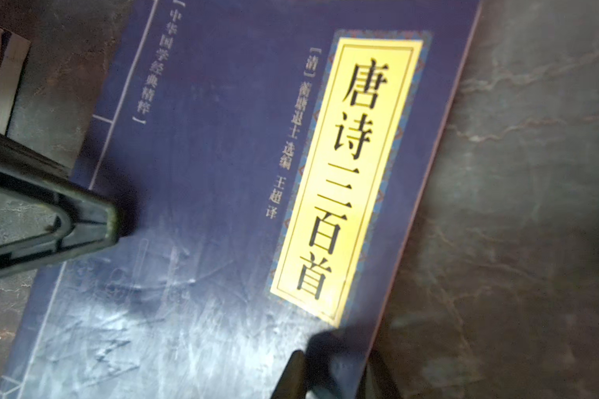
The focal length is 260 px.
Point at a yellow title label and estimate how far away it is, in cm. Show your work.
Position in the image: (373, 67)
Opposite edges: (306, 161), (380, 183)
Size in pixels = √((380 − 306)² + (183 − 161)²) = 77 px
Physical size ≈ 2.9 cm
Depth = focal length × physical size / size in pixels = 260 × 2.9 / 77 = 9.8 cm
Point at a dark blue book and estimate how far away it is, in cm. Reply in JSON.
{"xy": [274, 102], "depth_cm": 10.6}
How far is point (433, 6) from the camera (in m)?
0.091
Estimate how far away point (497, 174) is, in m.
0.086
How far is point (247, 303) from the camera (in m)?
0.109
